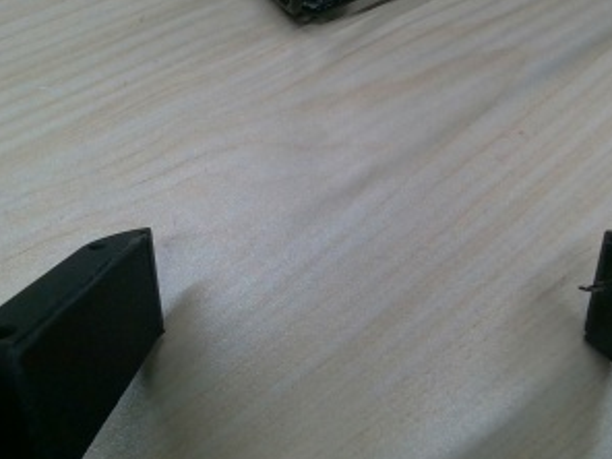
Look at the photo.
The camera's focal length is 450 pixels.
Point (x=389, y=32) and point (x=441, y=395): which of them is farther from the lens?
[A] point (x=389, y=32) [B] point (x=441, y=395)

[A] point (x=389, y=32)

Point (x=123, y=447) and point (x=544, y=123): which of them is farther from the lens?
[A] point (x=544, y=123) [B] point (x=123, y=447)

[A] point (x=544, y=123)

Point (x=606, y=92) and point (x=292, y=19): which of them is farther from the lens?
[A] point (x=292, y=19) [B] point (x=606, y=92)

[A] point (x=292, y=19)

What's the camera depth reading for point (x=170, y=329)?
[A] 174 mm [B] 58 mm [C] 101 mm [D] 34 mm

[C] 101 mm

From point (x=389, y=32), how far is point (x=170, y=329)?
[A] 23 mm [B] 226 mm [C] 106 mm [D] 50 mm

[C] 106 mm

